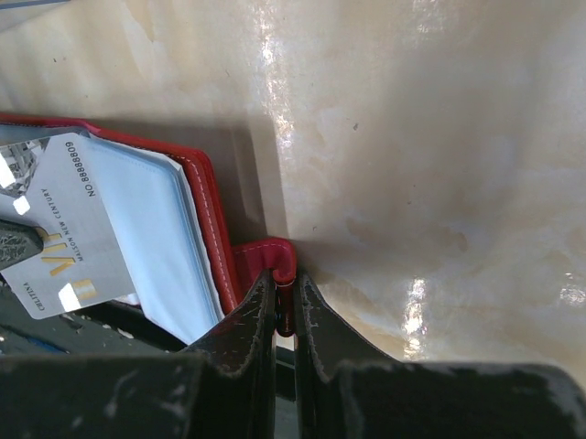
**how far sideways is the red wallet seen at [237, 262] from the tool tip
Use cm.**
1.8 centimetres to the left.

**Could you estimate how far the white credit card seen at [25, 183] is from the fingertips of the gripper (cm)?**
About 11.2 centimetres.

